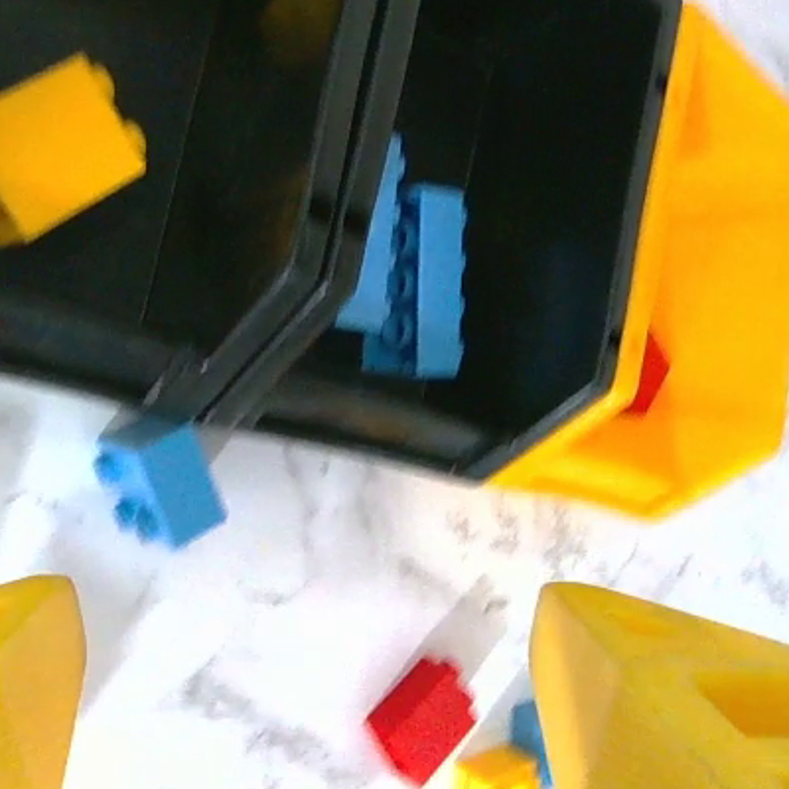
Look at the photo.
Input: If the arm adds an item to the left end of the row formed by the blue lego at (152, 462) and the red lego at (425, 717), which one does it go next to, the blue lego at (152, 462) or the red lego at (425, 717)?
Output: the blue lego
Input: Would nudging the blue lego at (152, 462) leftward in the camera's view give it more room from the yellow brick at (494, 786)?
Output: yes
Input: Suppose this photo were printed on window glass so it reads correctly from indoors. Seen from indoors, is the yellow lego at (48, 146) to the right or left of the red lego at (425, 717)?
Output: left
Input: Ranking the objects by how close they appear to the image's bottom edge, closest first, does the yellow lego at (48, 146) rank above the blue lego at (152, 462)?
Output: no
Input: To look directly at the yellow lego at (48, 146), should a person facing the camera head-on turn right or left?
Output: right
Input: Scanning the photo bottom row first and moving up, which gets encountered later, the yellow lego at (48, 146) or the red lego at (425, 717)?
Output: the yellow lego
